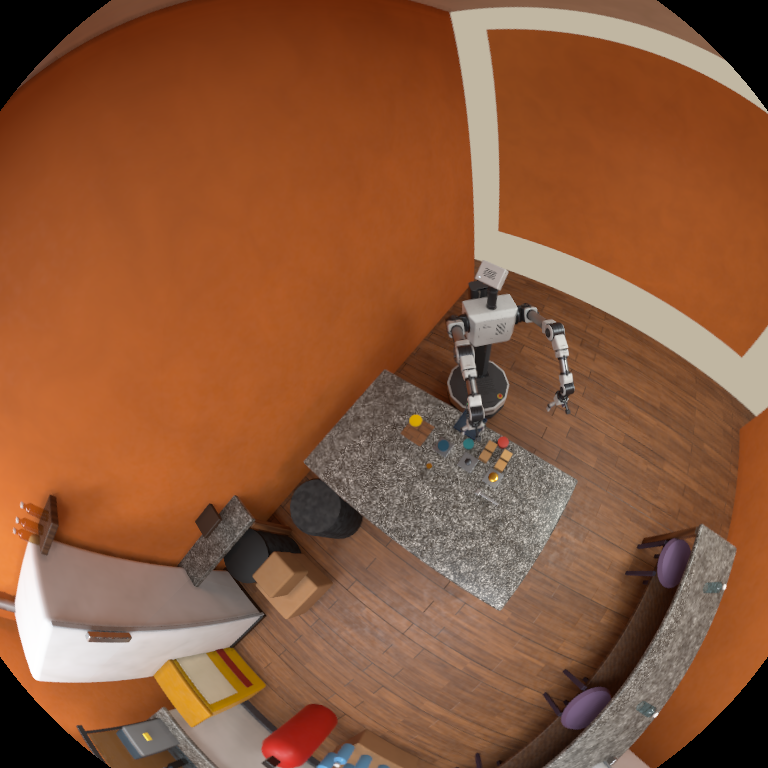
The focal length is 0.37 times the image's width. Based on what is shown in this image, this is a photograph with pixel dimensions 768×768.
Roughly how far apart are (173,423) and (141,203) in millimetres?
1132

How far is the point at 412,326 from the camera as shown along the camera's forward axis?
284.7 cm

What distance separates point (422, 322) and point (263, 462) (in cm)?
208.5

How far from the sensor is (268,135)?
0.910m

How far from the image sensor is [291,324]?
5.468 ft

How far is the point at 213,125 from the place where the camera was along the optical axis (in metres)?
0.695

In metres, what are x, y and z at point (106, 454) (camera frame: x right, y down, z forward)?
(-1.456, 0.370, 0.947)

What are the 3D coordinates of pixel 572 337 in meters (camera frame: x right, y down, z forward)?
(2.197, -0.542, 2.777)

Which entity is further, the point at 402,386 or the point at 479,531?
the point at 402,386

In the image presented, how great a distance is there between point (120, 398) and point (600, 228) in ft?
17.560

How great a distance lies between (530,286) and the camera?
332.8cm

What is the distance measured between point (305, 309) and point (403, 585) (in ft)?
7.181

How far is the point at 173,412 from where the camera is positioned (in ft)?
4.082

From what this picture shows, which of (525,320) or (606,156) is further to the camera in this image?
(606,156)

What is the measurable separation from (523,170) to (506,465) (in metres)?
4.133

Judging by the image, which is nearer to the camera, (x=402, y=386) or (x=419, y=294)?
(x=402, y=386)

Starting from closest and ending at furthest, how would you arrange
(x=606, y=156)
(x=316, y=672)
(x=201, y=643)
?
(x=201, y=643), (x=316, y=672), (x=606, y=156)

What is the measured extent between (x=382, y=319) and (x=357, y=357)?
0.392 meters

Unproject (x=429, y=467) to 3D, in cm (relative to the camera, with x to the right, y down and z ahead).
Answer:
(27.0, 49.5, 162.1)

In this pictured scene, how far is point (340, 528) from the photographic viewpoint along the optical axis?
186.4cm

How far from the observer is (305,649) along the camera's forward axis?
5.350 ft

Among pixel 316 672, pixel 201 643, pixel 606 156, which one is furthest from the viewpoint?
pixel 606 156

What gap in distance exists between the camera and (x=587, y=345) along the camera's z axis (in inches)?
105.42
